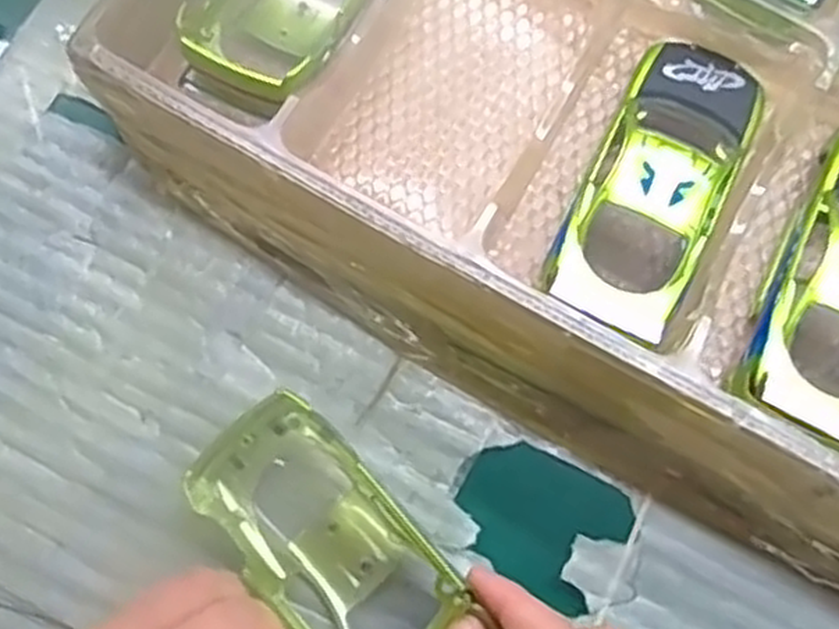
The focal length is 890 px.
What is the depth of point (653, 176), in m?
0.32
